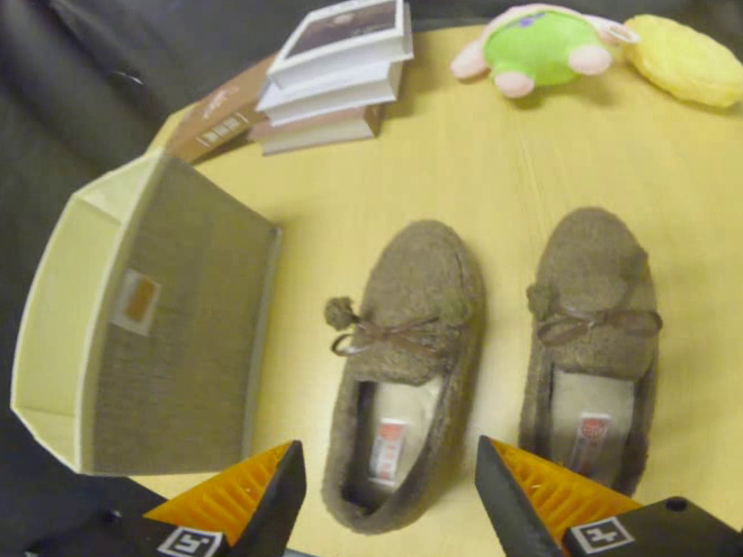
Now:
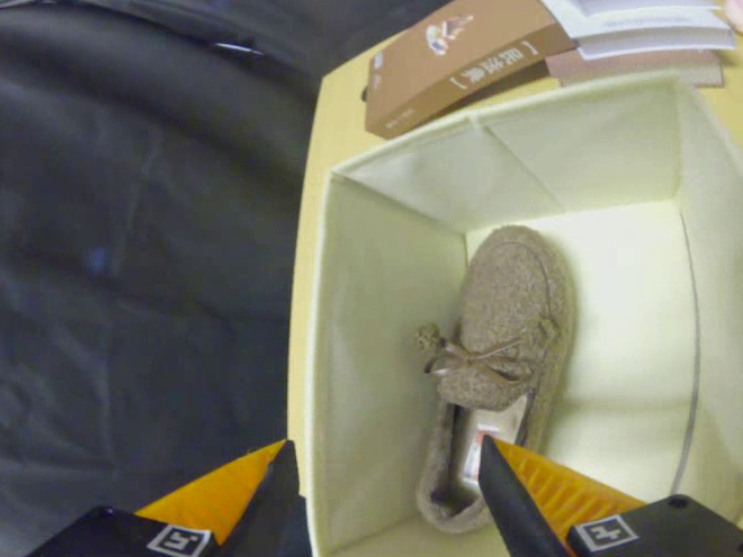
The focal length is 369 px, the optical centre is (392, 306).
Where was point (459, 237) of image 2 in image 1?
hidden
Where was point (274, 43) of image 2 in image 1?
[150, 77]
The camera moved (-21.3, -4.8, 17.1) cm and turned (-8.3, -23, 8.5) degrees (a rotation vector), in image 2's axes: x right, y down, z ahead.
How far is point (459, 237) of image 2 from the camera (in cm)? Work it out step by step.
Same point in image 1: hidden, so can't triangulate
Estimated depth ≈ 32.1 cm
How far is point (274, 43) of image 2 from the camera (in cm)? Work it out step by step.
Same point in image 1: (150, 77)
Lens distortion: too large to triangulate
Estimated depth ≈ 60.0 cm
